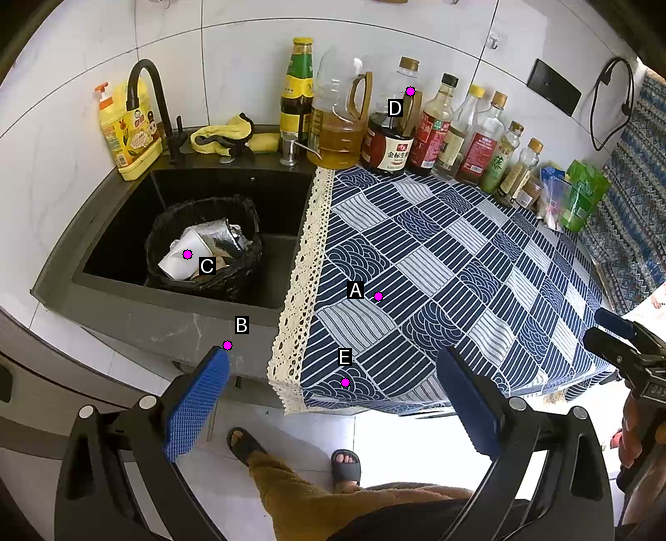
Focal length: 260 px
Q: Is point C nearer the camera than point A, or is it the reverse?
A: point A
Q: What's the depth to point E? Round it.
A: about 27 cm
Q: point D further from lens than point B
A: yes
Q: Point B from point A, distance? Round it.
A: about 21 cm
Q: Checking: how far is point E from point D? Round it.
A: about 47 cm
